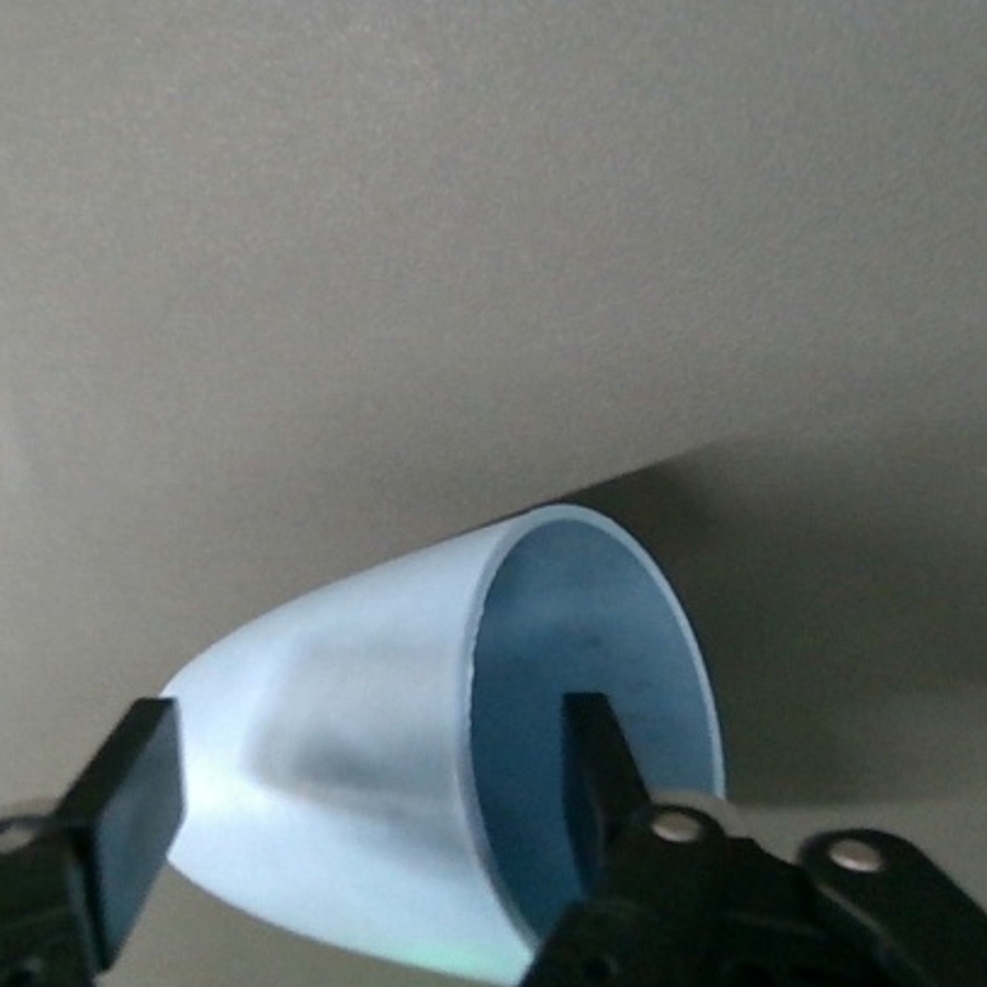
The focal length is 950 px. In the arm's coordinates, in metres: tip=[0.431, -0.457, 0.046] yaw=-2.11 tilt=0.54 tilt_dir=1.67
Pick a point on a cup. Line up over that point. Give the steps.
Cup: at (426, 764)
Where the gripper would land: (373, 777)
Error right in the picture ≈ 0.018 m
Error up in the picture ≈ 0.023 m
Picture right, in the arm's axes = (cos(yaw), sin(yaw)) = (cos(-2.11), sin(-2.11)) = (-0.513, -0.858)
Picture up, in the arm's axes = (-sin(yaw), cos(yaw)) = (0.858, -0.513)
Move = error right × picture right + error up × picture up = 0.018 × (-0.513, -0.858) + 0.023 × (0.858, -0.513) = (0.010, -0.027) m
Goal = tip + move = (0.431, -0.457) + (0.010, -0.027) = (0.441, -0.484) m
Distance to move = √(0.010² + (-0.027)²) = 0.029 m
Lined up to begin with (within 0.02 m)? 0.029 ≥ 0.02, so no
